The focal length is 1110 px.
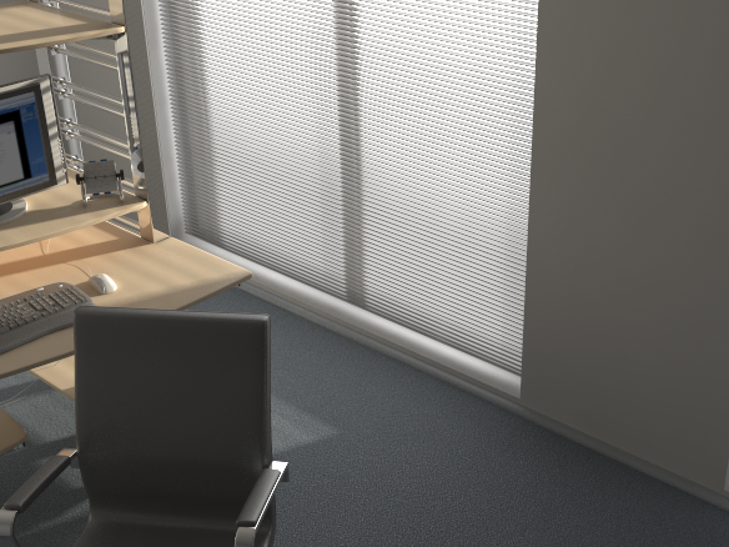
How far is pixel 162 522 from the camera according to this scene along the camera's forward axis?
283cm

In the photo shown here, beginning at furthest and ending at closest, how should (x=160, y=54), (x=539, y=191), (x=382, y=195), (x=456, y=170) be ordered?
(x=160, y=54) → (x=382, y=195) → (x=456, y=170) → (x=539, y=191)

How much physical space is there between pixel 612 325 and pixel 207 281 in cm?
132

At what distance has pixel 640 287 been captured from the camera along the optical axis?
11.5 ft

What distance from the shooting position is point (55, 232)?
347 centimetres

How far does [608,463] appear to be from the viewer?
12.4 ft

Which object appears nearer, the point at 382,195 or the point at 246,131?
the point at 382,195

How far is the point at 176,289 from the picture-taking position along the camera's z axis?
3.45 m

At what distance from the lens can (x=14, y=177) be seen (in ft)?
11.6

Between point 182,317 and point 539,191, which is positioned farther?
point 539,191

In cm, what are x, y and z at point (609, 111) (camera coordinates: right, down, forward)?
(74, -49, 334)

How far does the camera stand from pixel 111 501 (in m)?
2.84

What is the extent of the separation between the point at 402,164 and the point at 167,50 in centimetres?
136

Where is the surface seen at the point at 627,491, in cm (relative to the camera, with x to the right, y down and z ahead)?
(87, 72, 366)

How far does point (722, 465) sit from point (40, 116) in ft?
8.03

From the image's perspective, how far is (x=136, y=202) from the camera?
12.0ft

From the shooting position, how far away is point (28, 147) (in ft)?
11.6

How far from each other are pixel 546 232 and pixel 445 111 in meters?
0.57

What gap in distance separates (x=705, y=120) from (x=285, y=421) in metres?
1.84

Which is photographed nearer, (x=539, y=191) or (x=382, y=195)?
(x=539, y=191)

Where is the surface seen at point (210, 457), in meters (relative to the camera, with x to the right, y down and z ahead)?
(-0.38, 0.45, 2.71)

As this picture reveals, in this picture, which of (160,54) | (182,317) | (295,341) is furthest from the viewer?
(160,54)

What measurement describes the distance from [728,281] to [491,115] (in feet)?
3.19
